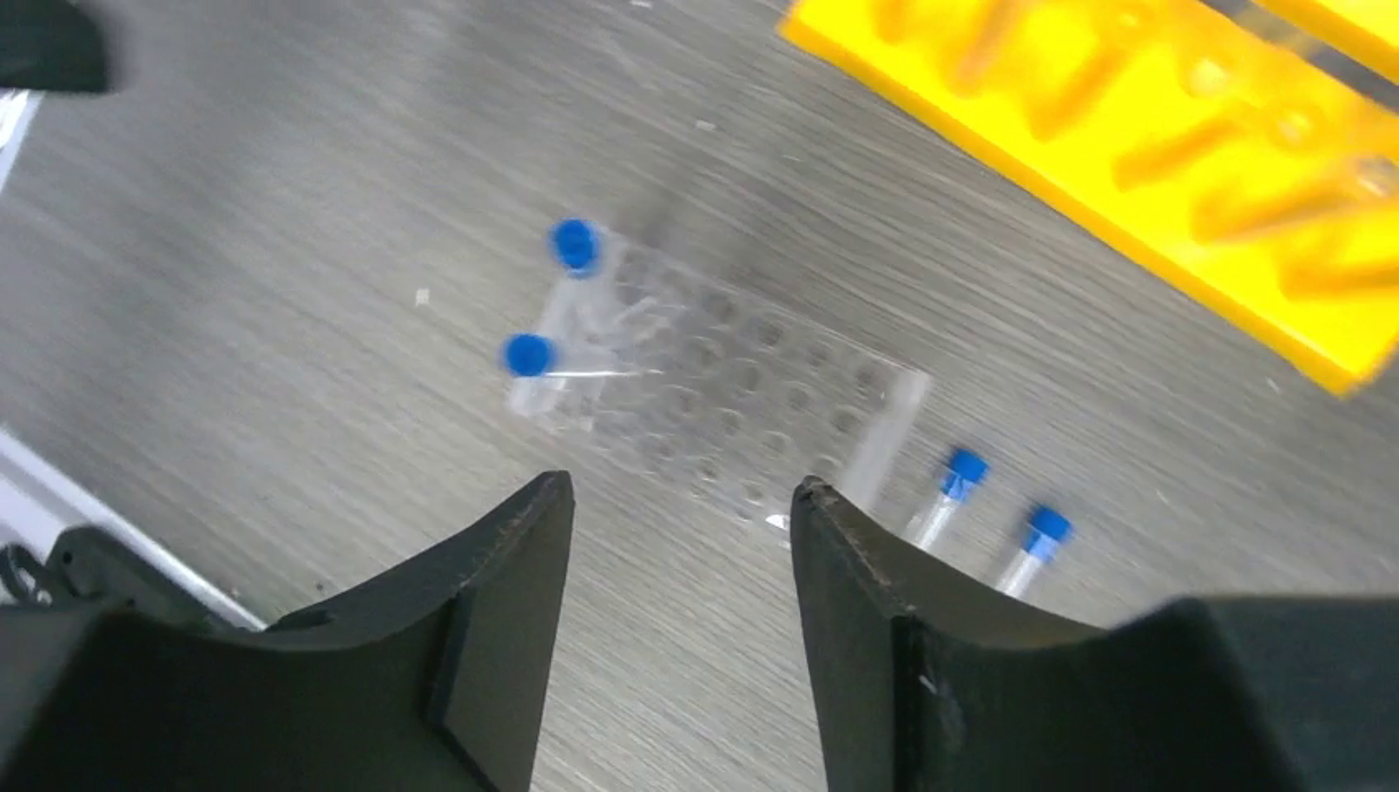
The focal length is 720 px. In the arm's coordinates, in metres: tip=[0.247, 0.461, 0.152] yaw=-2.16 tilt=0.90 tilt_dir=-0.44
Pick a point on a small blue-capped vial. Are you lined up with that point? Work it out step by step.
Small blue-capped vial: pixel (1051, 528)
Going straight down, the gripper lands at: (745, 455)
Error right in the picture ≈ 0.111 m
Error up in the picture ≈ -0.026 m
Picture right, in the arm's axes = (cos(yaw), sin(yaw)) = (cos(-2.16), sin(-2.16)) = (-0.556, -0.831)
Picture up, in the arm's axes = (-sin(yaw), cos(yaw)) = (0.831, -0.556)
Move = error right · picture right + error up · picture up = 0.111 · (-0.556, -0.831) + (-0.026) · (0.831, -0.556) = (-0.083, -0.078) m
Target = tip + move = (0.247, 0.461) + (-0.083, -0.078) = (0.164, 0.383) m
Distance to move = √((-0.083)² + (-0.078)²) = 0.114 m
Lined up (within 0.02 m)? 0.114 ≥ 0.02, so no
